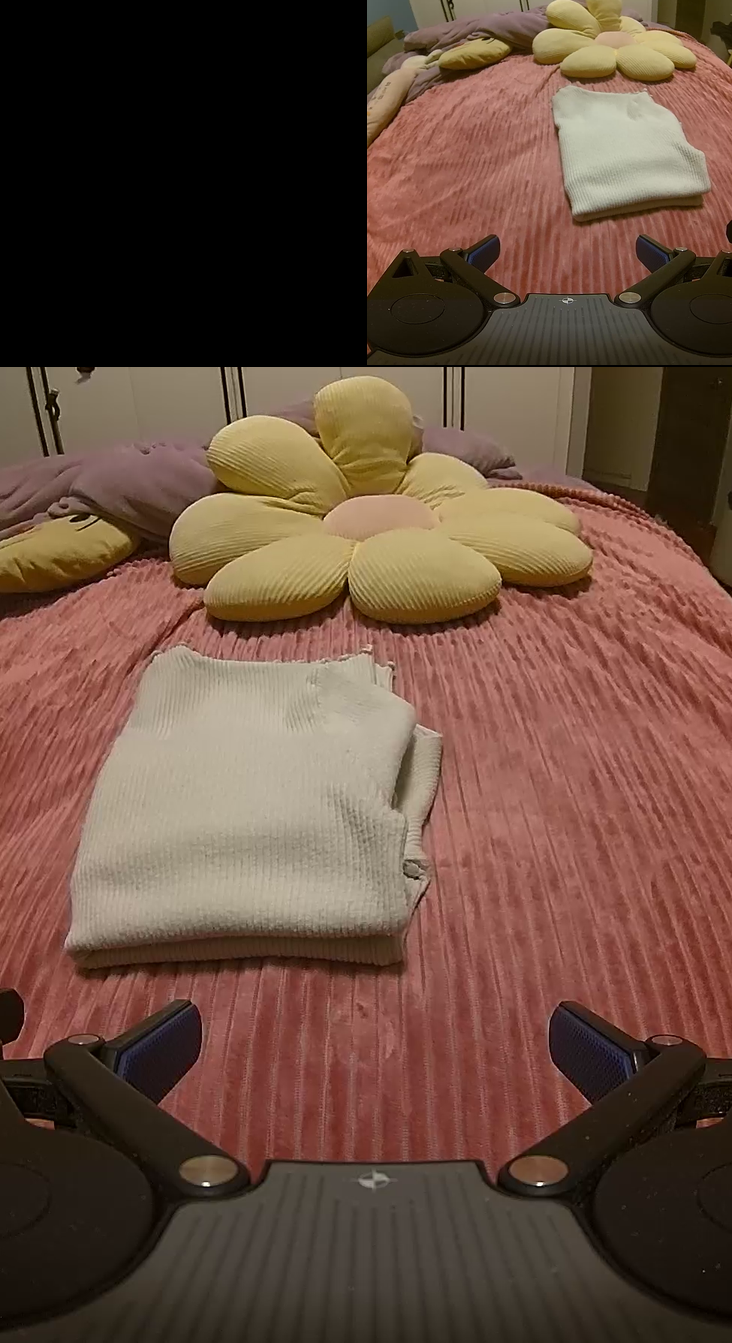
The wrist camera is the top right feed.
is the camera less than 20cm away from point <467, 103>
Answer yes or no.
no
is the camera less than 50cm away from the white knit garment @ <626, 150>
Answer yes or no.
yes
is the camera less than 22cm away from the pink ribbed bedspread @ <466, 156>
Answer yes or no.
no
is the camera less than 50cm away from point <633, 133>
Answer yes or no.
yes
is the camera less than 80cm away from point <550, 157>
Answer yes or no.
yes
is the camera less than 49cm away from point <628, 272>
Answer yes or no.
yes
